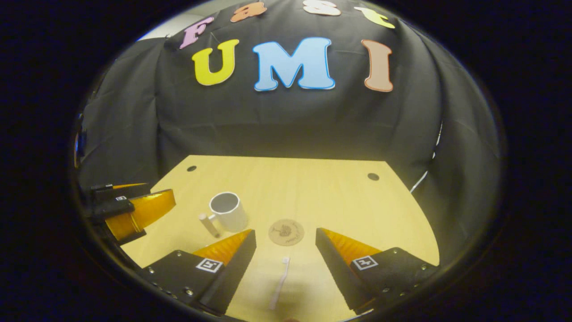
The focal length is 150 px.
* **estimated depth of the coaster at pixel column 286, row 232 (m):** 0.328
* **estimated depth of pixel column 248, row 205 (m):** 0.419
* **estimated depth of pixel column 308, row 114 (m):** 0.549
